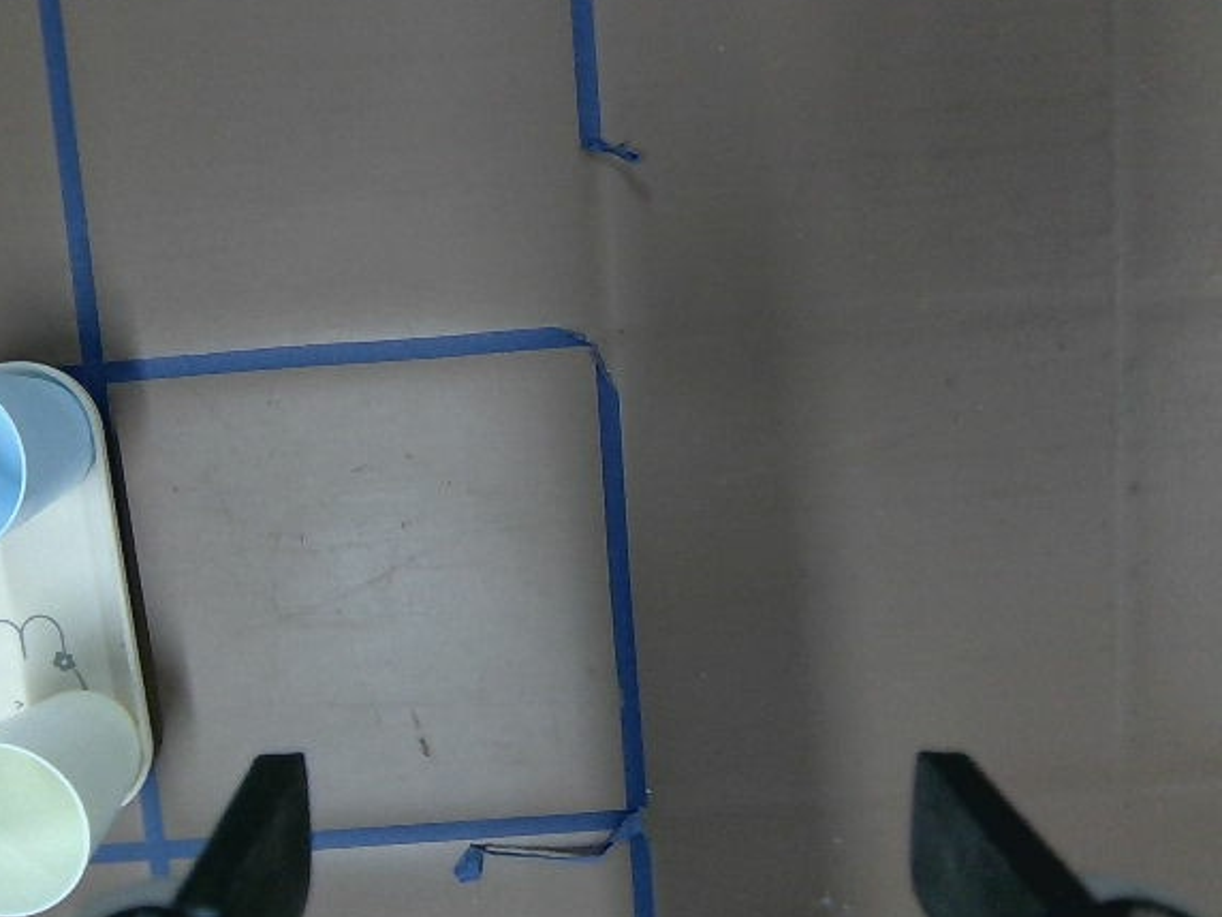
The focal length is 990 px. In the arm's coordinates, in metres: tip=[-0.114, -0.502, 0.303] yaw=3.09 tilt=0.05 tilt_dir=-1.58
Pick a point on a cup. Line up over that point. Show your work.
Cup: at (9, 813)
Going straight down, the gripper lands at: (576, 494)
Offset right in the picture ≈ -0.265 m
Offset up in the picture ≈ -0.142 m
Picture right, in the arm's axes = (cos(yaw), sin(yaw)) = (cos(3.09), sin(3.09)) = (-0.999, 0.052)
Picture up, in the arm's axes = (-sin(yaw), cos(yaw)) = (-0.052, -0.999)
Move = offset right · picture right + offset up · picture up = -0.265 · (-0.999, 0.052) + (-0.142) · (-0.052, -0.999) = (0.272, 0.128) m
New position = tip + move = (-0.114, -0.502) + (0.272, 0.128) = (0.158, -0.374) m
Distance to move = √(0.272² + 0.128²) = 0.301 m
Already lined up (within 0.02 m)? 0.301 ≥ 0.02, so no
